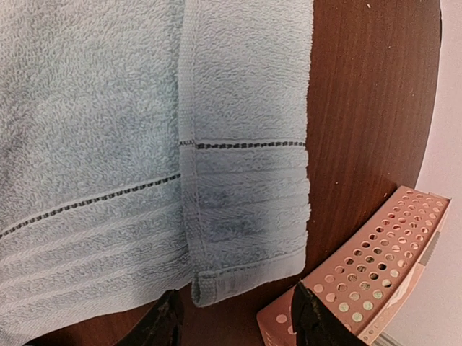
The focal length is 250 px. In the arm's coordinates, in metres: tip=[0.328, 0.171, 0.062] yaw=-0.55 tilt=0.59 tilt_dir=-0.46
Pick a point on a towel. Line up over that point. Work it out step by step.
Towel: at (153, 115)
Spot straight below the gripper: (205, 264)
Offset right in the image ≈ -0.009 m
Offset up in the image ≈ 0.072 m
Image right, in the arm's axes = (cos(yaw), sin(yaw)) = (cos(-0.55), sin(-0.55)) = (0.853, -0.523)
Image up, in the arm's axes = (-sin(yaw), cos(yaw)) = (0.523, 0.853)
Move = offset right * image right + offset up * image up = -0.009 * (0.853, -0.523) + 0.072 * (0.523, 0.853) = (0.030, 0.066) m
Goal = tip + move = (0.328, 0.171) + (0.030, 0.066) = (0.358, 0.237) m
Distance to move = sqrt(0.030^2 + 0.066^2) = 0.072 m
Lined up before the move (within 0.02 m)? 0.072 >= 0.02, so no
